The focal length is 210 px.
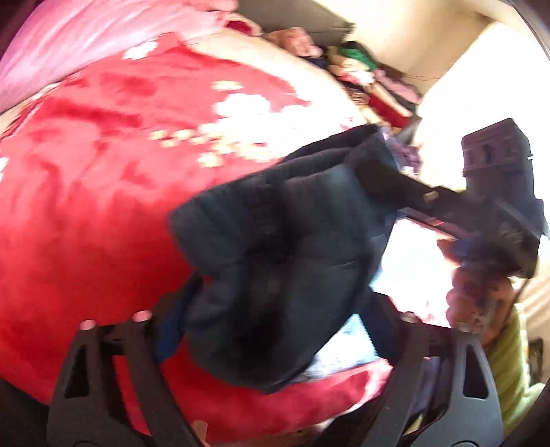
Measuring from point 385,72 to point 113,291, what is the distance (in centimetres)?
220.1

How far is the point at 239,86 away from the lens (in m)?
0.330

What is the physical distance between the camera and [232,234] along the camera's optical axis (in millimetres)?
105

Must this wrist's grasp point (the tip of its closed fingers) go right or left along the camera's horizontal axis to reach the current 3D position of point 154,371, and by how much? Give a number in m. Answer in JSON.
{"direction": "left", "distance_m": 0.037}

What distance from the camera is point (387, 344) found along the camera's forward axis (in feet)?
0.224

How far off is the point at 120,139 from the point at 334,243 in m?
0.245

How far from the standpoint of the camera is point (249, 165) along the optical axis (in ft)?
0.837

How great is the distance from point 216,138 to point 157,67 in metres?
0.236

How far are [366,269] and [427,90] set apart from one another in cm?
239.4

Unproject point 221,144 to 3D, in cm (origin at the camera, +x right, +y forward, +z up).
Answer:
(-6.6, 25.1, 9.5)

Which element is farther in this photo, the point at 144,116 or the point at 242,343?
the point at 144,116

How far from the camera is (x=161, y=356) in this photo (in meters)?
0.060

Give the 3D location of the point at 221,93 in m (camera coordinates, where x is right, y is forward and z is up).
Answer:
(-0.088, 0.302, 0.211)

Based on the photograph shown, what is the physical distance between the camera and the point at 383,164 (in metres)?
0.098

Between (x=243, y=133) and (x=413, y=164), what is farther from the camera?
(x=413, y=164)

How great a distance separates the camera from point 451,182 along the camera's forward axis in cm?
126.2

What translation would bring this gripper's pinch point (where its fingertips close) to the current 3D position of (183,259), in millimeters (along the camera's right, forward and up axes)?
(-73, 29, 2)

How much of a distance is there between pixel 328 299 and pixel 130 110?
29.9 cm

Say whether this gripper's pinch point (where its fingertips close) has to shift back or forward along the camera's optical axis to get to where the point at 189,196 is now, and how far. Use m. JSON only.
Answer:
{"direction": "forward", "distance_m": 0.063}

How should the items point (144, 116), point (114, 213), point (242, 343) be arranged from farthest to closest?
1. point (144, 116)
2. point (114, 213)
3. point (242, 343)

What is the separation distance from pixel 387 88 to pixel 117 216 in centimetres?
206.7

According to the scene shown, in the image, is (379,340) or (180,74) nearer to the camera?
(379,340)

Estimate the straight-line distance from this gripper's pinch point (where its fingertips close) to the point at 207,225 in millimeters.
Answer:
53

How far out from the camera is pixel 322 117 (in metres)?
0.473

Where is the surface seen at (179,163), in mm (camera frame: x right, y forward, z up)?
(-103, 207, 60)

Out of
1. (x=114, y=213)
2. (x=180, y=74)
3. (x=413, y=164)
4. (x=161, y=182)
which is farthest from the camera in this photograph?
(x=413, y=164)

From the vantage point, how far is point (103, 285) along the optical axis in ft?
0.369
